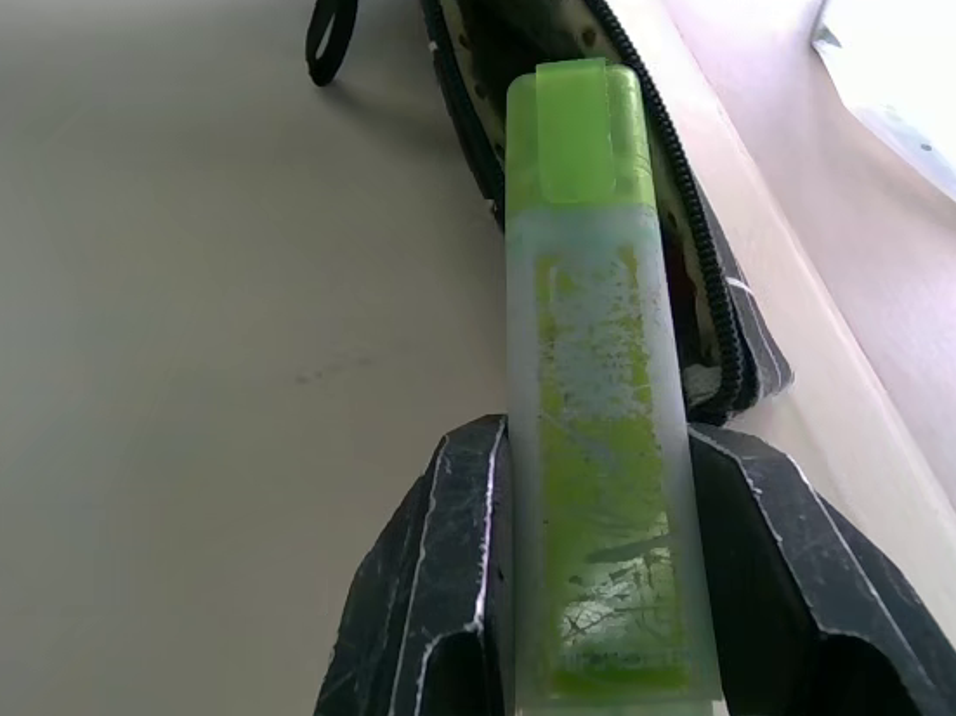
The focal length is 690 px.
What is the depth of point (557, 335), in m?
0.09
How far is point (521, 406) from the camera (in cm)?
9.0
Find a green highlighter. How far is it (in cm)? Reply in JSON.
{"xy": [613, 633], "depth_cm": 7.6}
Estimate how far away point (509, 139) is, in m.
0.11
